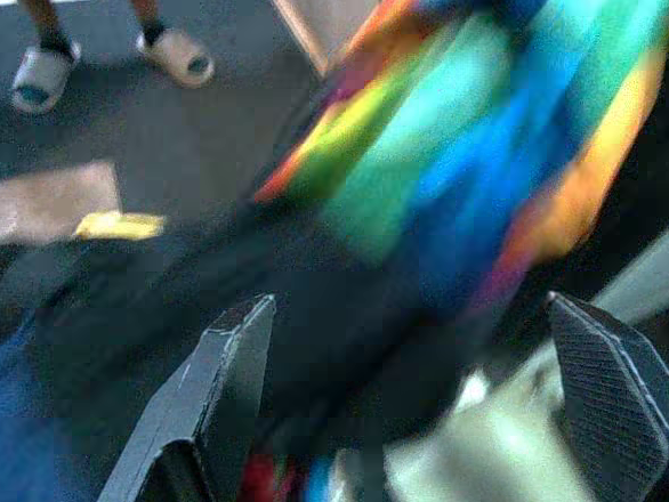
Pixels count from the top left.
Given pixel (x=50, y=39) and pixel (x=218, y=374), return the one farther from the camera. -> pixel (x=50, y=39)
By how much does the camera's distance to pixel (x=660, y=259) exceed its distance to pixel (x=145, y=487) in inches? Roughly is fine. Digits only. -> 16
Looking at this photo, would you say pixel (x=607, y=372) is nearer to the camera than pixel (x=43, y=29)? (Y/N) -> Y.
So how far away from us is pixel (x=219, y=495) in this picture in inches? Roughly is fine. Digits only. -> 3
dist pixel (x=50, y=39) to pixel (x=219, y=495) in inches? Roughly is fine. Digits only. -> 53
